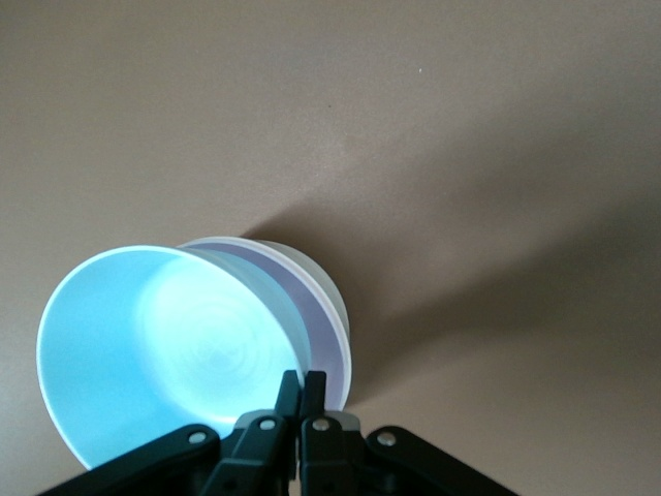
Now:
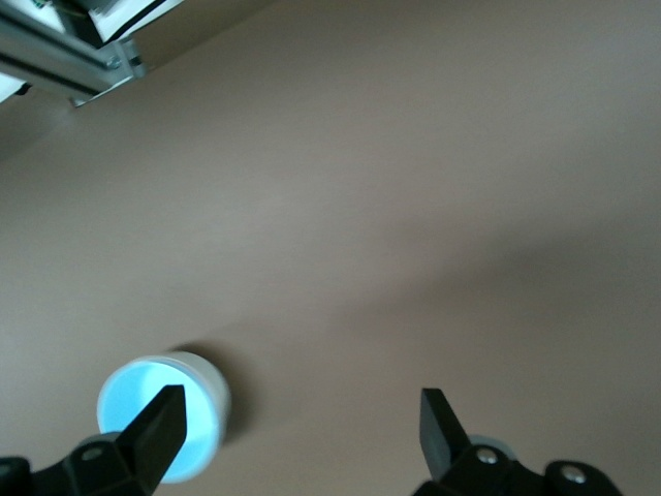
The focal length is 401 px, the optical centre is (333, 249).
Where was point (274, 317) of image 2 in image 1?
[422, 143]
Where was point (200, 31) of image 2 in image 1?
out of view
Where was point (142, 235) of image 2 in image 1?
[150, 22]
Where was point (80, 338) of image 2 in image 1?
[79, 237]
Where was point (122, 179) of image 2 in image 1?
out of view
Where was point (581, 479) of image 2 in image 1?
on the gripper
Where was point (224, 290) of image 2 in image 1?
[315, 103]
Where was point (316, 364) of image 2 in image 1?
[520, 232]
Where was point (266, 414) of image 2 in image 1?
[416, 344]
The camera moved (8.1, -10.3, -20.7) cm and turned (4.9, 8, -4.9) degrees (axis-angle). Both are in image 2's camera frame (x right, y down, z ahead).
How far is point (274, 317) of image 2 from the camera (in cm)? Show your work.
Match in image 1: (422, 143)
Lens distortion: small
Corrected for the turn = (422, 143) rotated by (-4.9, -8, 4.9) degrees = (371, 186)
Shift in y = 186 - 317 = -131 px
Pixels from centre = 186 - 249 = -63 px
Depth = (focal length × move down - pixels from centre × move ahead) / shift = (401 × (-10.3) - (-63) × (-20.7)) / (-131) = (-4130.3 - 1304.1) / (-131) = -5434.4 / (-131) = 41.5 cm
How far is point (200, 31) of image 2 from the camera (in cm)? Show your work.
Match in image 1: out of view, so can't triangulate
Depth ≈ 39.2 cm
